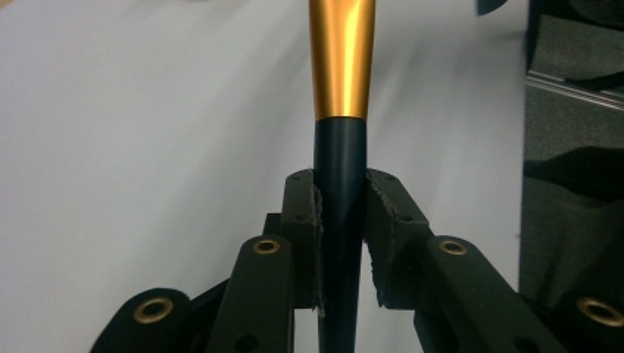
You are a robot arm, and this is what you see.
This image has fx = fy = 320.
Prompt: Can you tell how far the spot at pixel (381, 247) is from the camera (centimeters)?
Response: 7.8 cm

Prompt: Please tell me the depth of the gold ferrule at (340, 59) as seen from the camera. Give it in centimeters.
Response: 8.7 cm

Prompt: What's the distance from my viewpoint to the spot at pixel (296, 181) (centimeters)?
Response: 9.1 cm

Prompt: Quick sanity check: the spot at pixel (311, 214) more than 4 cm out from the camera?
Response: yes

